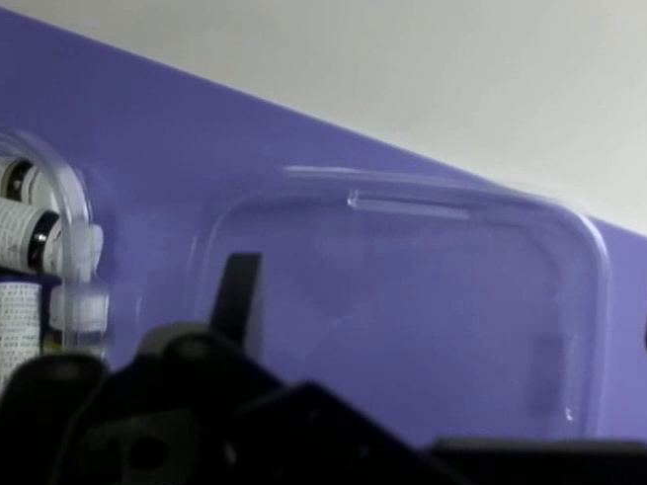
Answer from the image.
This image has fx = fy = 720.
Input: How far off is the lid at 401,296 from whoever took this picture? Answer in millimetres.
Output: 269 mm
Input: Depth reading at the spot at 315,24? Answer in millimetres.
Output: 262 mm
Input: How far are the spot at 501,354 and the lid at 401,296 from each other? Answer in millimetres.
Output: 41 mm
Input: Tell me how far into the scene the spot at 638,322 sits, measured from the camera. Answer in millimetres.
Output: 251 mm
Input: Need depth of the spot at 557,225 from the camera. Answer in millimetres.
Output: 252 mm
Input: How far into the scene is the spot at 118,264, counting from the camera? Answer in millimetres.
Output: 295 mm
